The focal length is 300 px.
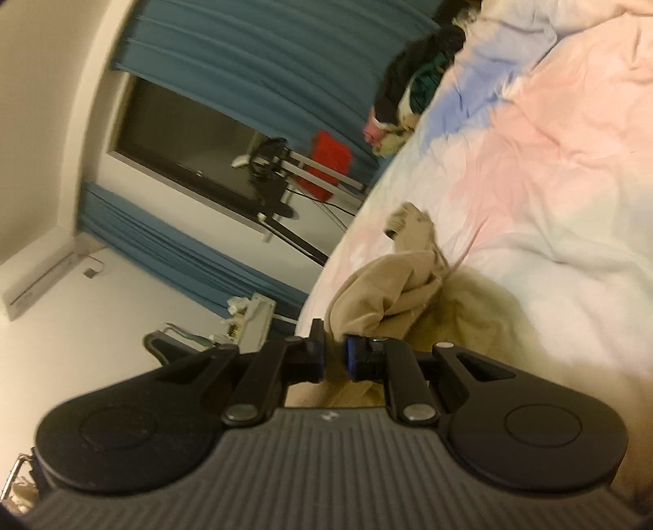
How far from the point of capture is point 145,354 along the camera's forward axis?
5.138 feet

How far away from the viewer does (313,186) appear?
4.536 ft

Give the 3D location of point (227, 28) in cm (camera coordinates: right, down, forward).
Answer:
(-61.2, -133.2, 133.6)

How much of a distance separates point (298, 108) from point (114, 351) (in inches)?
72.17

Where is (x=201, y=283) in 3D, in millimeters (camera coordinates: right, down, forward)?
(-970, 218, 2107)

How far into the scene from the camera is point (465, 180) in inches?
16.23

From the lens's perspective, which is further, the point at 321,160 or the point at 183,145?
the point at 183,145

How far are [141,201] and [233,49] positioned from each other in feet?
4.286

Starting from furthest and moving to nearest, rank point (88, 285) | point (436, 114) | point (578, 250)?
point (88, 285) → point (436, 114) → point (578, 250)

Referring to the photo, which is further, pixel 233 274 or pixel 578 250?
pixel 233 274

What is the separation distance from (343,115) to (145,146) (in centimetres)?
151.1

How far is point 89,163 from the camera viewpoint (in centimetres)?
173.2

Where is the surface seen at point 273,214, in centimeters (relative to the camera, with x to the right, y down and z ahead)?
(-38.7, -26.8, 198.8)

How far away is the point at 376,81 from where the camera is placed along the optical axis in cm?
149.4

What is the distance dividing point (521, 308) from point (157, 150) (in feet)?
7.801

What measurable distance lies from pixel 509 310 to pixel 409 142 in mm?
565

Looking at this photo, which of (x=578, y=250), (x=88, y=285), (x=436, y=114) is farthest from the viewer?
(x=88, y=285)

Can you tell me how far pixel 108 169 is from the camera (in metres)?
1.823

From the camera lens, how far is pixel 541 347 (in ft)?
0.642

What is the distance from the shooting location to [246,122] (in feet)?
5.146

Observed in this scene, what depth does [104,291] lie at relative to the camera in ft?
5.648

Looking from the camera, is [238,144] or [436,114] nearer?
[436,114]

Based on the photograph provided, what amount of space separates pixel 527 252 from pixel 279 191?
1829 millimetres
